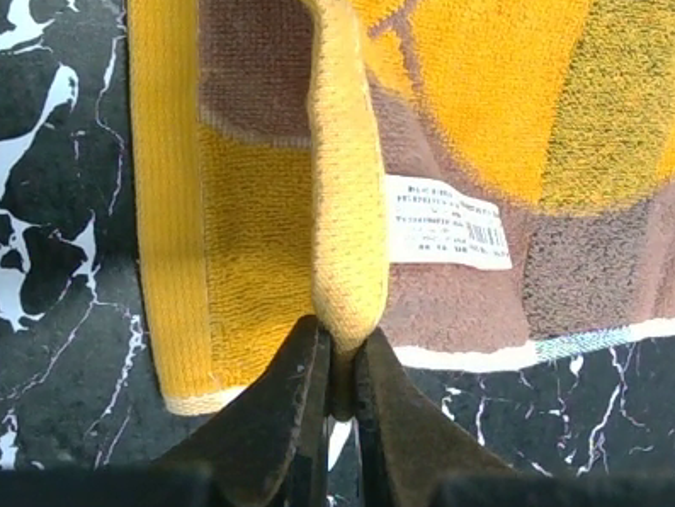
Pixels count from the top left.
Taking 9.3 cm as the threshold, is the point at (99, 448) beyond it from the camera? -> yep
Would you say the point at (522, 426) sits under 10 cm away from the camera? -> nope
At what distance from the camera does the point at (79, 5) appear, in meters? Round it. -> Somewhere near 0.15 m.
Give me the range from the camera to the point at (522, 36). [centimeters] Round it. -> Close to 19 cm.
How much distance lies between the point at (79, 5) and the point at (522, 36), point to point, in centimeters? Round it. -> It comes to 11 cm.
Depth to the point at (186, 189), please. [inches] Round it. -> It's 7 in away.
